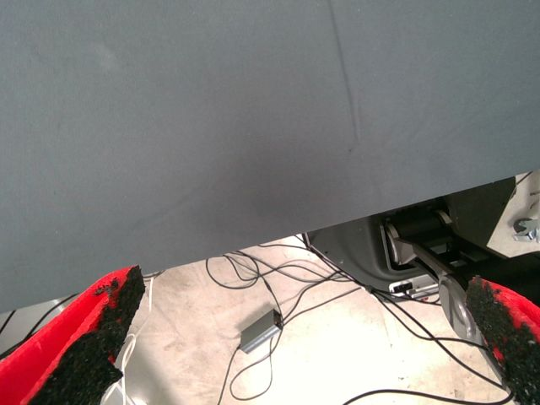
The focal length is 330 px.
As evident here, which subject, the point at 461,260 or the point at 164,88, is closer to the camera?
the point at 164,88

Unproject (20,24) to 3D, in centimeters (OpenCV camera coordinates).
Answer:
(-18.5, -13.3, 23.8)

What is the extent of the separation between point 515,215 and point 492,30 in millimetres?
1449

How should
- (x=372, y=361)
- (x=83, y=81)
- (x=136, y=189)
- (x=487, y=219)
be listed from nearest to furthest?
(x=83, y=81), (x=136, y=189), (x=487, y=219), (x=372, y=361)

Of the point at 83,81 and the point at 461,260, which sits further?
the point at 461,260

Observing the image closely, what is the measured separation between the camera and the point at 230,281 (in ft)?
5.148

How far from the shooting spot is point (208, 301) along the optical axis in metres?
1.626

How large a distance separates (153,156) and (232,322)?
153.9 centimetres

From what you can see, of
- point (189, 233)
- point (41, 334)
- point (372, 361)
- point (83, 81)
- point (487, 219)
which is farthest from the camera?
point (372, 361)

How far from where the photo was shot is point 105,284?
0.081m

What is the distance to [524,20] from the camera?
0.252m

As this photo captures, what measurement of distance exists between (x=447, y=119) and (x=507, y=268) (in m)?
0.435

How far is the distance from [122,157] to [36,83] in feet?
0.269

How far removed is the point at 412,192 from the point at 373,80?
0.111m

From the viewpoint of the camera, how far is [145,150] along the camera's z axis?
0.282m

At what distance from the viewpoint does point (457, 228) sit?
1008 millimetres

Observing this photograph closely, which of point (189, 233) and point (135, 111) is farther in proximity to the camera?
point (189, 233)

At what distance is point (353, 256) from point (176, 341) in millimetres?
1155

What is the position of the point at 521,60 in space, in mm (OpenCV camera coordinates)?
(199, -119, 264)

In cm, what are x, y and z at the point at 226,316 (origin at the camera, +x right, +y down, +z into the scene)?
(-24.8, 55.6, 166.5)

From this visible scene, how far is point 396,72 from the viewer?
0.865 ft

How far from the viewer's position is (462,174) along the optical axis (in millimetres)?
303

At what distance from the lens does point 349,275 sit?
111.5 cm
